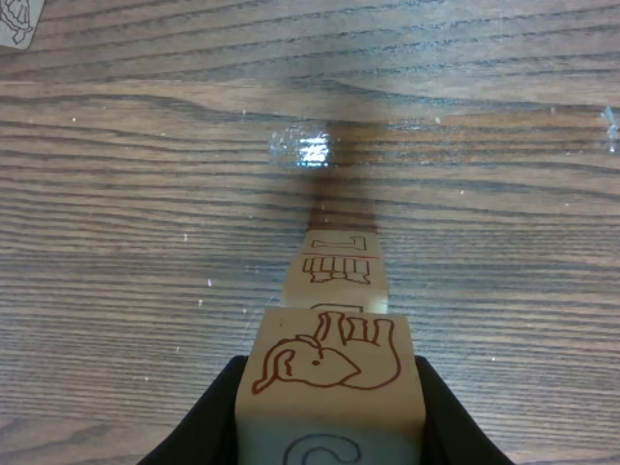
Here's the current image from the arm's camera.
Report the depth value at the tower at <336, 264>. 13.3 cm
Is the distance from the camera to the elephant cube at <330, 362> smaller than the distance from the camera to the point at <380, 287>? yes
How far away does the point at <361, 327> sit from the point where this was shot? 8.9 cm
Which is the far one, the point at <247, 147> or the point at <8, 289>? the point at <8, 289>
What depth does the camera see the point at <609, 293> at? 17.0 cm
